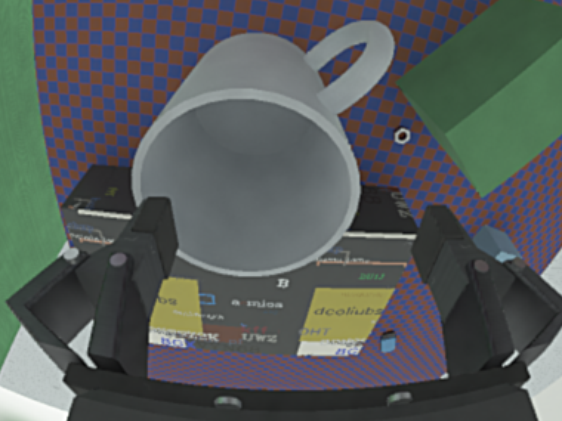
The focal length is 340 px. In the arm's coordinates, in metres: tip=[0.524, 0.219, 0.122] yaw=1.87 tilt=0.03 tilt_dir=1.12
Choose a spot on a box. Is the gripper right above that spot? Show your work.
Box: at (268, 305)
Spot straight below the gripper: (287, 112)
Gap right in the image ≈ -0.008 m
Gap up in the image ≈ -0.119 m
Image right, in the arm's axes = (cos(yaw), sin(yaw)) = (cos(1.87), sin(1.87)) = (-0.295, 0.956)
Image up, in the arm's axes = (-sin(yaw), cos(yaw)) = (-0.956, -0.295)
Move = gap right × image right + gap up × image up = -0.008 × (-0.295, 0.956) + (-0.119) × (-0.956, -0.295) = (0.116, 0.027) m
Goal = tip + move = (0.524, 0.219) + (0.116, 0.027) = (0.640, 0.246) m
Length of the move = √(0.116² + 0.027²) = 0.119 m
Lined up (within 0.02 m)? 0.119 ≥ 0.02, so no
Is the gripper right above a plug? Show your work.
Plug: at (388, 341)
Spot straight below the gripper: (287, 112)
Gap right in the image ≈ 0.128 m
Gap up in the image ≈ -0.258 m
Image right, in the arm's axes = (cos(yaw), sin(yaw)) = (cos(1.87), sin(1.87)) = (-0.295, 0.956)
Image up, in the arm's axes = (-sin(yaw), cos(yaw)) = (-0.956, -0.295)
Move = gap right × image right + gap up × image up = 0.128 × (-0.295, 0.956) + (-0.258) × (-0.956, -0.295) = (0.209, 0.198) m
Goal = tip + move = (0.524, 0.219) + (0.209, 0.198) = (0.733, 0.417) m
Length of the move = √(0.209² + 0.198²) = 0.288 m
Lined up (within 0.02 m)? 0.288 ≥ 0.02, so no
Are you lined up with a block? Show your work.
Block: at (508, 86)
Spot straight below the gripper: (287, 112)
Gap right in the image ≈ 0.089 m
Gap up in the image ≈ 0.048 m
Image right, in the arm's axes = (cos(yaw), sin(yaw)) = (cos(1.87), sin(1.87)) = (-0.295, 0.956)
Image up, in the arm's axes = (-sin(yaw), cos(yaw)) = (-0.956, -0.295)
Move = gap right × image right + gap up × image up = 0.089 × (-0.295, 0.956) + 0.048 × (-0.956, -0.295) = (-0.072, 0.071) m
Goal = tip + move = (0.524, 0.219) + (-0.072, 0.071) = (0.452, 0.290) m
Length of the move = √((-0.072)² + 0.071²) = 0.101 m
Lined up (within 0.02 m)? 0.101 ≥ 0.02, so no
